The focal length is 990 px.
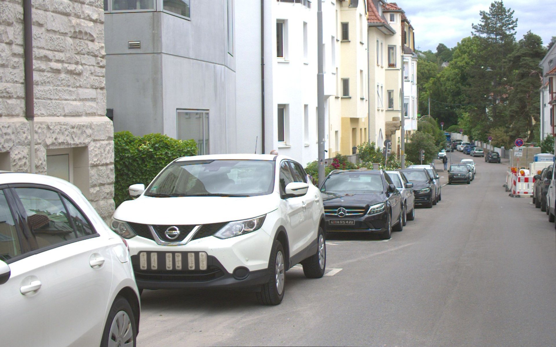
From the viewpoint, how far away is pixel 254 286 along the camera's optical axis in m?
9.57

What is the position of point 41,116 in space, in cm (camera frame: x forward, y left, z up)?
(1325, 314, 71)

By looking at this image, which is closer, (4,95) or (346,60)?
(4,95)

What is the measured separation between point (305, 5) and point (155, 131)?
16.1m

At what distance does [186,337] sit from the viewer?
8.60 meters

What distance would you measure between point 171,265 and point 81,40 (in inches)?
239

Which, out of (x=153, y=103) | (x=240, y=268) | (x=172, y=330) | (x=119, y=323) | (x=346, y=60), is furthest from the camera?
(x=346, y=60)

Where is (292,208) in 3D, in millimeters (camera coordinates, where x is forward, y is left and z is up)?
(10606, -175, -413)

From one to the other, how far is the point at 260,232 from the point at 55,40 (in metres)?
5.62

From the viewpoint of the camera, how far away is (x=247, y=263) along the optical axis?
9.55m

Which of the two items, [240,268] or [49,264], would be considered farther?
[240,268]

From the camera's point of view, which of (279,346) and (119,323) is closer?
(119,323)

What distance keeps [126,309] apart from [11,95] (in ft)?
23.5

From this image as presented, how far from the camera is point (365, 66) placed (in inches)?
2234

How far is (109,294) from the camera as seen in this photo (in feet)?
18.9

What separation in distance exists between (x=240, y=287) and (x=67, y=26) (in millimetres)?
6248

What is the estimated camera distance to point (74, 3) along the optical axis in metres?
14.4

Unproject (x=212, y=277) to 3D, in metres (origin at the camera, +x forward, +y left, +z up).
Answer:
(9.68, 0.62, -1.04)

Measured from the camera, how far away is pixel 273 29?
118 ft

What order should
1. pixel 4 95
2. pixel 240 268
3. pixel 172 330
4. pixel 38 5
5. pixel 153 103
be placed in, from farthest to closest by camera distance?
pixel 153 103
pixel 38 5
pixel 4 95
pixel 240 268
pixel 172 330

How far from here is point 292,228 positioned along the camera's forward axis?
1033cm

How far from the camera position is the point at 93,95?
15044mm

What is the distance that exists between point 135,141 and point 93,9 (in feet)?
16.5
